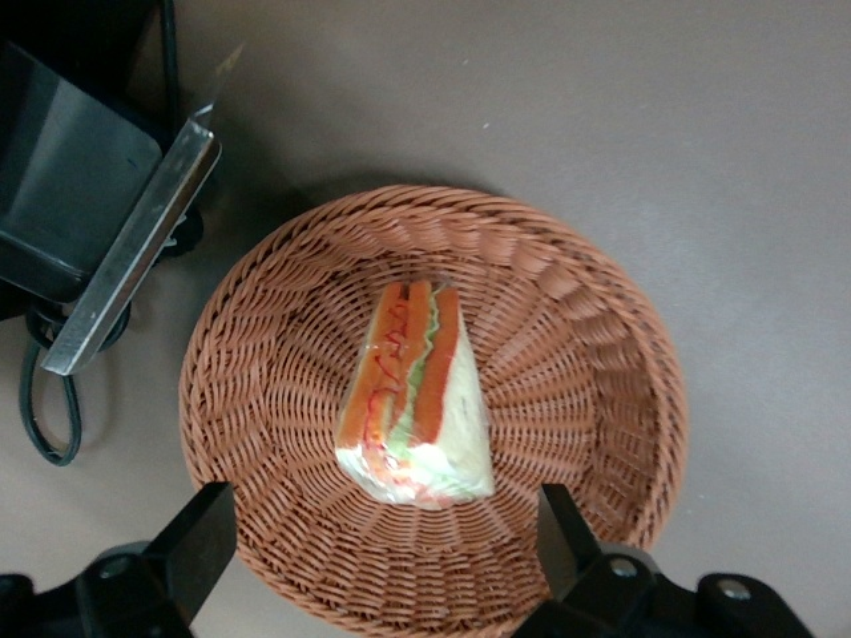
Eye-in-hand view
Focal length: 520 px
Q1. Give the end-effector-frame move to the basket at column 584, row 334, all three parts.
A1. Move 4.2 inches to the right, 0.9 inches up and 5.9 inches forward.

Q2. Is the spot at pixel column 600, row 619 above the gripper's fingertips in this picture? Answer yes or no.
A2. No.

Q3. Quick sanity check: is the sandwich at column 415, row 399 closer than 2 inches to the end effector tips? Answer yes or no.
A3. No.

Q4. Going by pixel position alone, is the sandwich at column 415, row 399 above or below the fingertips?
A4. In the frame, the sandwich at column 415, row 399 is above the fingertips.

